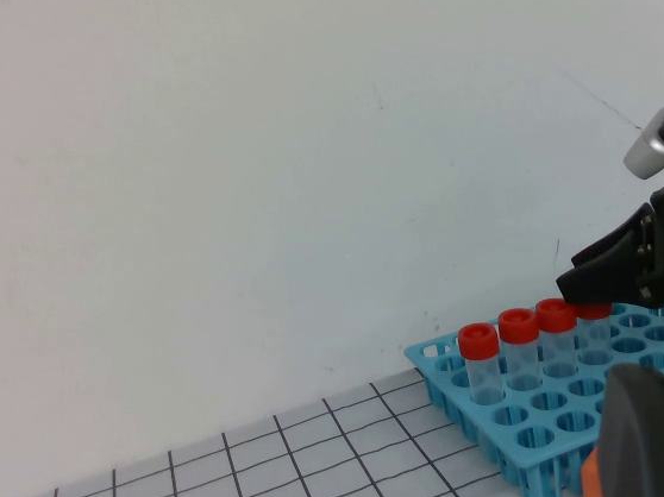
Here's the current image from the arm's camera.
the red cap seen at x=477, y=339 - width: 2.7cm
